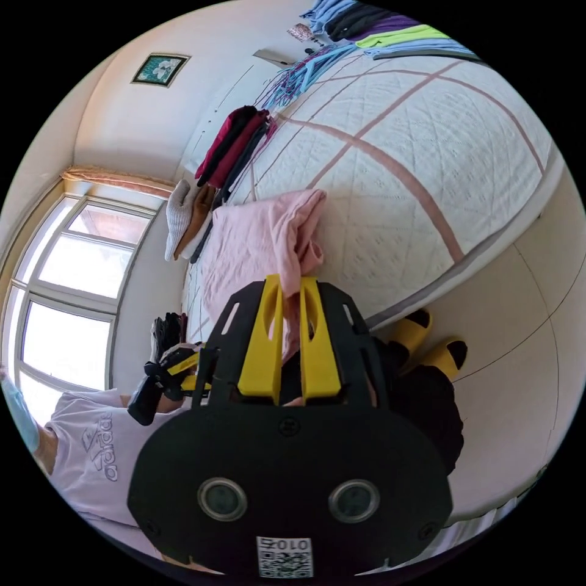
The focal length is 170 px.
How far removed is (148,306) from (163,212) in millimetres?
1148

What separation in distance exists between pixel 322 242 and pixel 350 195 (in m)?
0.054

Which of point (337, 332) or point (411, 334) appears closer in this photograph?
point (337, 332)

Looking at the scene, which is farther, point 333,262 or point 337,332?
point 333,262

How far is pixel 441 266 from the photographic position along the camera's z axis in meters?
0.130

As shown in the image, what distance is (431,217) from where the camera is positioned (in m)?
0.110

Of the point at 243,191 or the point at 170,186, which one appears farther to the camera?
the point at 170,186

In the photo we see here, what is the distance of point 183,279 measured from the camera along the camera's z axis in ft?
4.249

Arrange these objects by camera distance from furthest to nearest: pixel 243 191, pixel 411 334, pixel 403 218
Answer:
pixel 411 334 > pixel 243 191 > pixel 403 218

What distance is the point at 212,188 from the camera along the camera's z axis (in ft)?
2.212

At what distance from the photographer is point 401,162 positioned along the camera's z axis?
0.101 m

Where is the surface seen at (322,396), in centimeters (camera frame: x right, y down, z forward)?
(1.1, 3.8, 6.1)

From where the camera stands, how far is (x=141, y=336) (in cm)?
93.2

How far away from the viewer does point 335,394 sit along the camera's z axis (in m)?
0.060

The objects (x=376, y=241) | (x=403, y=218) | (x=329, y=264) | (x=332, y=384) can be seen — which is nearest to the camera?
(x=332, y=384)

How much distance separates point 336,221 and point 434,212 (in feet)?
0.301

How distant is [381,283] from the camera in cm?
16.3

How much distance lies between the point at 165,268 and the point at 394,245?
167.4 centimetres

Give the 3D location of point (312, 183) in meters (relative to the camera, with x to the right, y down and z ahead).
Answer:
(0.023, -0.140, 0.178)

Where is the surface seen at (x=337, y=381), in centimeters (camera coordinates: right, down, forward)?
(1.7, 3.2, 6.3)

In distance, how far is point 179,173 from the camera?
145.8 centimetres

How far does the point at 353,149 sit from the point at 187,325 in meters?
0.851
